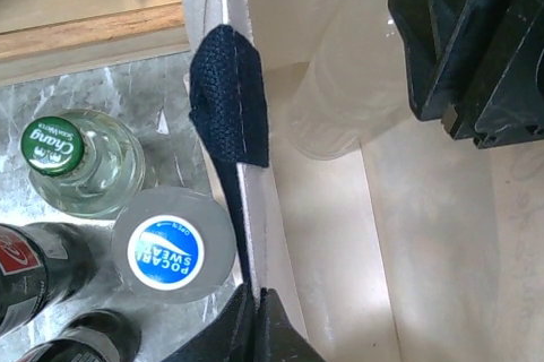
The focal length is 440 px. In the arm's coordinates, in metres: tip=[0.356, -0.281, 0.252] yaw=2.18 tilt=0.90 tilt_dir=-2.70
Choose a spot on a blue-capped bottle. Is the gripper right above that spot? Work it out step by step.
Blue-capped bottle: pixel (174, 243)
Spot straight below the gripper: (214, 264)
Offset right in the image ≈ -0.029 m
Offset up in the image ≈ 0.018 m
Image right, in the arm's axes = (cos(yaw), sin(yaw)) = (cos(2.18), sin(2.18)) = (-0.572, 0.820)
Image up, in the arm's axes = (-sin(yaw), cos(yaw)) = (-0.820, -0.572)
Move = offset right * image right + offset up * image up = -0.029 * (-0.572, 0.820) + 0.018 * (-0.820, -0.572) = (0.002, -0.034) m
Target = tip + move = (0.356, -0.281) + (0.002, -0.034) = (0.358, -0.315) m
Distance to move = sqrt(0.002^2 + (-0.034)^2) = 0.034 m
Lined up (within 0.02 m)? 0.034 >= 0.02, so no
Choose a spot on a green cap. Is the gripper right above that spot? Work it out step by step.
Green cap: pixel (51, 144)
Spot straight below the gripper: (214, 264)
Offset right in the image ≈ -0.085 m
Offset up in the image ≈ 0.062 m
Image right, in the arm's axes = (cos(yaw), sin(yaw)) = (cos(2.18), sin(2.18)) = (-0.572, 0.820)
Image up, in the arm's axes = (-sin(yaw), cos(yaw)) = (-0.820, -0.572)
Move = offset right * image right + offset up * image up = -0.085 * (-0.572, 0.820) + 0.062 * (-0.820, -0.572) = (-0.002, -0.105) m
Target = tip + move = (0.356, -0.281) + (-0.002, -0.105) = (0.354, -0.386) m
Distance to move = sqrt((-0.002)^2 + (-0.105)^2) = 0.105 m
Lined up (within 0.02 m)? 0.105 >= 0.02, so no
